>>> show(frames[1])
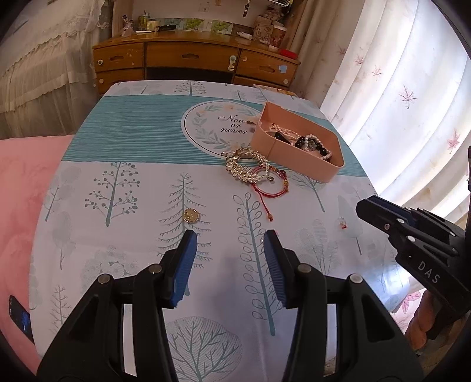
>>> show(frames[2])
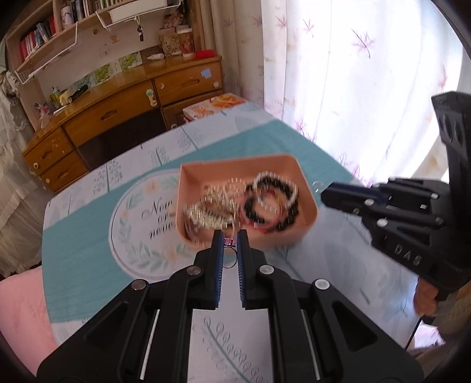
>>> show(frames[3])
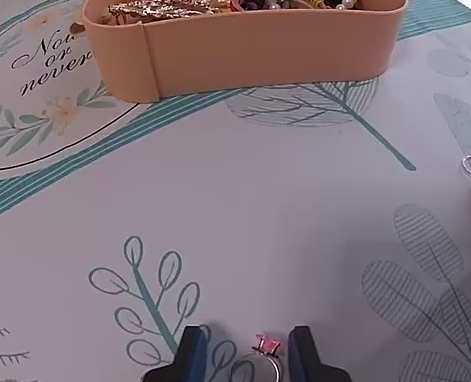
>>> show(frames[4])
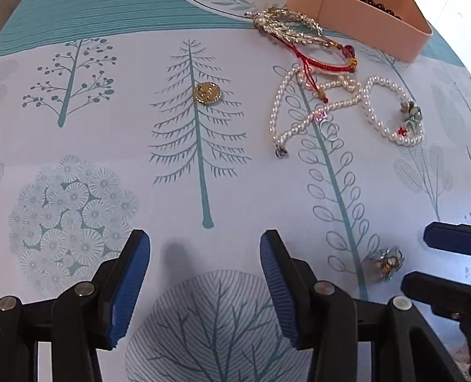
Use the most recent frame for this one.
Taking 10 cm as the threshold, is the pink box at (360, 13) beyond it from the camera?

Yes

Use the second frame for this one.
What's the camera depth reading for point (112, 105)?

Around 63.1 cm

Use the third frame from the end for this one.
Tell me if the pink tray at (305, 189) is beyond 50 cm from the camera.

No

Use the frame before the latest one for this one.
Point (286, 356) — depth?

Around 12.1 cm

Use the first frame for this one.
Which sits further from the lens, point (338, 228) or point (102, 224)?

Point (338, 228)

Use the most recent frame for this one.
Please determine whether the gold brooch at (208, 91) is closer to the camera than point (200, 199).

No

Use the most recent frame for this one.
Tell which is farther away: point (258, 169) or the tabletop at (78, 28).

The tabletop at (78, 28)

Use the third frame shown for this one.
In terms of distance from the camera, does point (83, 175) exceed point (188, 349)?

Yes

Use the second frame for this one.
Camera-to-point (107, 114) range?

Around 64.4 cm

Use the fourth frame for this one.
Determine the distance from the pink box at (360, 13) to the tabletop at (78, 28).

Around 29.0 cm

